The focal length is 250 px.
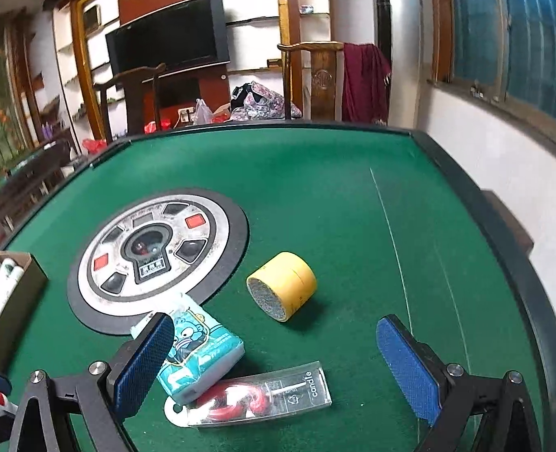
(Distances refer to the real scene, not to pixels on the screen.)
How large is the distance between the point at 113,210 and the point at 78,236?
6.9 cm

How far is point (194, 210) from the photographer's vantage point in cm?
29.5

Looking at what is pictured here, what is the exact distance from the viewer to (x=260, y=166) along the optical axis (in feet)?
1.249

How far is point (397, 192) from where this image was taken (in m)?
0.307

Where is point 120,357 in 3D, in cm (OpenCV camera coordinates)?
(-5.8, 4.7, 6.9)

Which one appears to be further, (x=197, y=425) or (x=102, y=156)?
(x=102, y=156)

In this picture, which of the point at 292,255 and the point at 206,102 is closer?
the point at 292,255

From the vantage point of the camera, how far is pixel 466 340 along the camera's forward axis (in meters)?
0.140

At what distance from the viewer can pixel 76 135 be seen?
2.210 metres

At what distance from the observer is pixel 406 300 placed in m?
0.179

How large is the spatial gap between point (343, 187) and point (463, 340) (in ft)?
0.766

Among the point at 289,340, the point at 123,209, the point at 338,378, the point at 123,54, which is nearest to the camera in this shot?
the point at 338,378

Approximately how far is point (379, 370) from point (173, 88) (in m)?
2.524

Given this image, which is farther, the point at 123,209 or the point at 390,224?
the point at 123,209

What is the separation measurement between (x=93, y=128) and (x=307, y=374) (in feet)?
10.626

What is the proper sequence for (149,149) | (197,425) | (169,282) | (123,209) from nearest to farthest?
(197,425)
(169,282)
(123,209)
(149,149)

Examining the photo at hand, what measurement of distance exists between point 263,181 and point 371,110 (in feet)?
2.956

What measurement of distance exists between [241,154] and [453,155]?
4.855 feet

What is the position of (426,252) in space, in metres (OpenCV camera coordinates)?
(0.150, 0.024, 0.219)

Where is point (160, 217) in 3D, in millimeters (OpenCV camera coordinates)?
(-146, -13, 289)

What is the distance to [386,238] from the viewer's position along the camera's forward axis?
0.238m

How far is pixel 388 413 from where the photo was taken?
112 millimetres

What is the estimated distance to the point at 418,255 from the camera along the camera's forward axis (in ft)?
0.713
